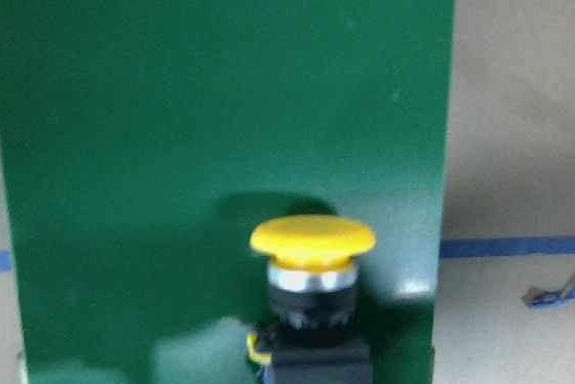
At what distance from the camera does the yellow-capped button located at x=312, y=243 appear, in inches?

5.9

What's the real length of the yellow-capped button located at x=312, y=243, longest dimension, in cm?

4.1

